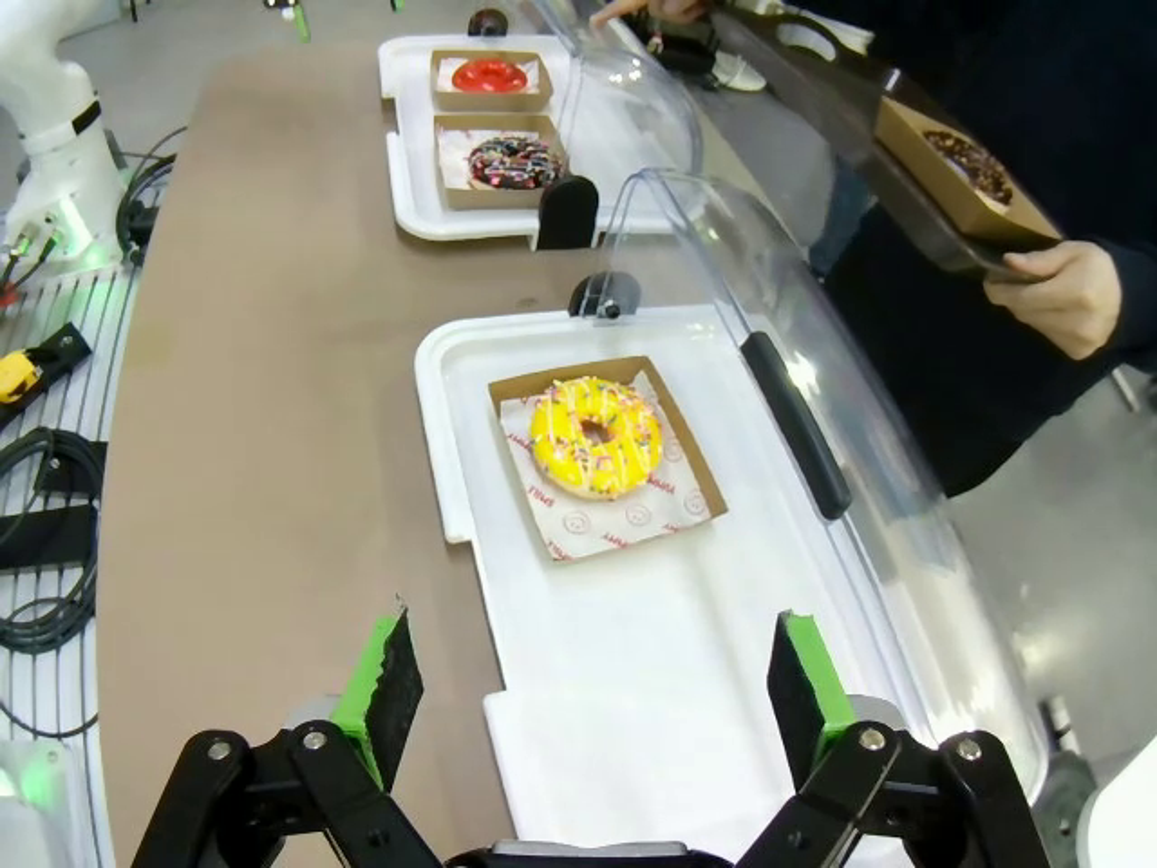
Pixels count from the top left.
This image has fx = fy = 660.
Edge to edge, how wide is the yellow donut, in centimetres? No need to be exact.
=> 9 centimeters
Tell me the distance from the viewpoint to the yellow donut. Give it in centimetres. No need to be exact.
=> 44 centimeters
